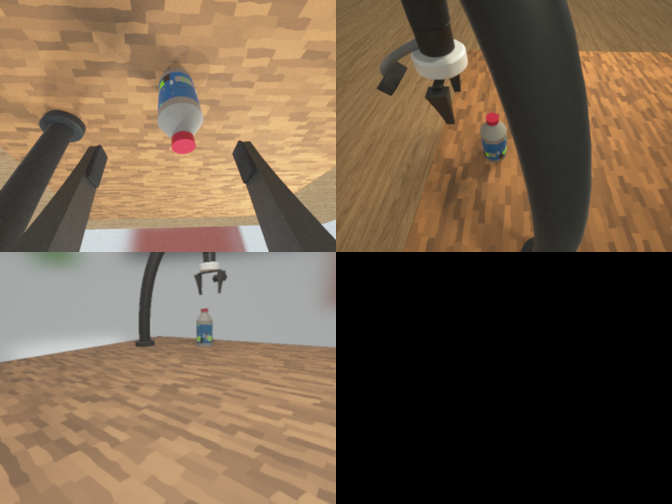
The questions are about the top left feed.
the spot at pixel (51, 60) depth (from camera): 0.256 meters
range to the bottle at (179, 110): 0.195 meters
the spot at pixel (204, 151) depth estimate: 0.451 meters
the bottle at (179, 110) / the spot at pixel (293, 157) distance: 0.504 meters
the spot at pixel (231, 119) distance to camera: 0.365 meters
